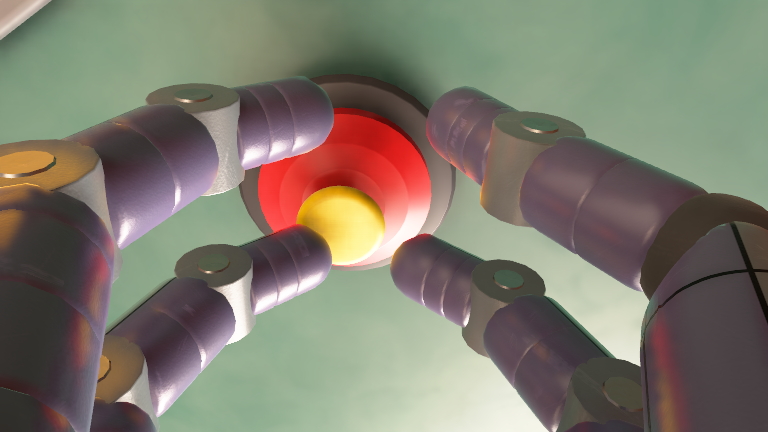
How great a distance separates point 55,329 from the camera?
59mm

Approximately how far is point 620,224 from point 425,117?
101 millimetres

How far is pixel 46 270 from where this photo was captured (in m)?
0.07

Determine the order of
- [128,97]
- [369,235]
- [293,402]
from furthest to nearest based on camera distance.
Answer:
1. [293,402]
2. [128,97]
3. [369,235]

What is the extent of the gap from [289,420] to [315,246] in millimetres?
163

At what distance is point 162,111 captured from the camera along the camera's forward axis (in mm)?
107

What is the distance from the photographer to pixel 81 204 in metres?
0.08

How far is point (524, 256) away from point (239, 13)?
0.473ft

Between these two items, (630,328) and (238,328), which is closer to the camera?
(238,328)

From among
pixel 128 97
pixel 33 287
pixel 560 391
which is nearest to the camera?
pixel 33 287

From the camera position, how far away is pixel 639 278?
9.4 cm

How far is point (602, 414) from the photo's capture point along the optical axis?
0.346ft

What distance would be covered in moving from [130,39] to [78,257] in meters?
0.14

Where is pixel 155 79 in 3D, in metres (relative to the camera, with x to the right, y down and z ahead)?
(-0.080, -0.048, 0.192)

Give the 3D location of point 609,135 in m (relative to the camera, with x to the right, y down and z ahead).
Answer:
(0.083, -0.030, 0.202)

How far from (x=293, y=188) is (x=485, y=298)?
0.254 ft

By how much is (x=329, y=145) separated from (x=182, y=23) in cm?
6.5

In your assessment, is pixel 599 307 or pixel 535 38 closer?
pixel 535 38

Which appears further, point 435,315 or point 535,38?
point 435,315

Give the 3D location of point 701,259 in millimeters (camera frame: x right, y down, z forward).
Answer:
(43, 6, 75)

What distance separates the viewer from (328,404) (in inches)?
10.89

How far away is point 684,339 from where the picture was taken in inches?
2.55

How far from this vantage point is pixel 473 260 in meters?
0.15
